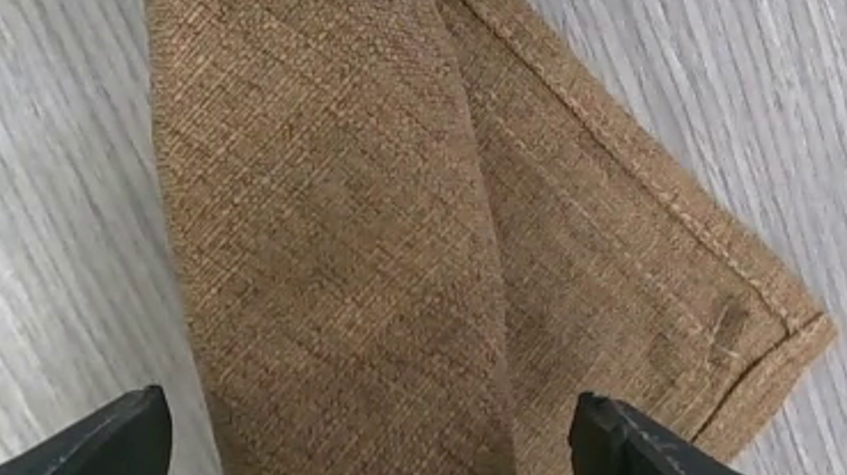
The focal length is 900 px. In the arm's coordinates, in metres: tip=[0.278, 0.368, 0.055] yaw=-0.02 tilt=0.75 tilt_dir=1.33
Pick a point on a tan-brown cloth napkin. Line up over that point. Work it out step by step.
Tan-brown cloth napkin: at (434, 239)
Where the gripper would land: (372, 421)
Gap right in the image ≈ 0.011 m
Gap up in the image ≈ 0.029 m
Image right, in the arm's axes = (cos(yaw), sin(yaw)) = (cos(-0.02), sin(-0.02)) = (1.000, -0.020)
Image up, in the arm's axes = (-sin(yaw), cos(yaw)) = (0.020, 1.000)
Move = gap right · image right + gap up · image up = 0.011 · (1.000, -0.020) + 0.029 · (0.020, 1.000) = (0.012, 0.029) m
Target = tip + move = (0.278, 0.368) + (0.012, 0.029) = (0.290, 0.397) m
Distance to move = √(0.012² + 0.029²) = 0.031 m
Already lined up (within 0.02 m)? 0.031 ≥ 0.02, so no
